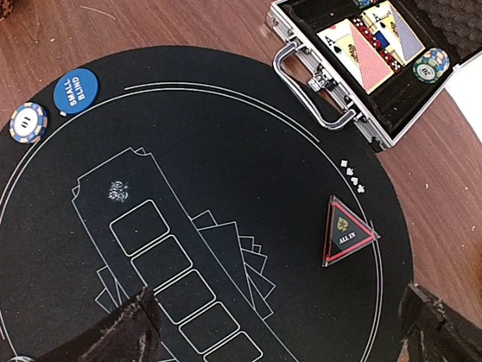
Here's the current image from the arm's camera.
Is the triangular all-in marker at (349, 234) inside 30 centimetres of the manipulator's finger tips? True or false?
true
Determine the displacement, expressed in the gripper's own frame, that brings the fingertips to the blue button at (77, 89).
19.7 centimetres left, 4.9 centimetres up, 17.5 centimetres forward
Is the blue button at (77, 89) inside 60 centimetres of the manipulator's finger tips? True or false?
true
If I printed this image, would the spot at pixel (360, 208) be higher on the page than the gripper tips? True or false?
true
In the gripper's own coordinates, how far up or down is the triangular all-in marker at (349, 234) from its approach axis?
9.9 centimetres down
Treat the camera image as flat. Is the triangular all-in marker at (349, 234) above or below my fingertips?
above
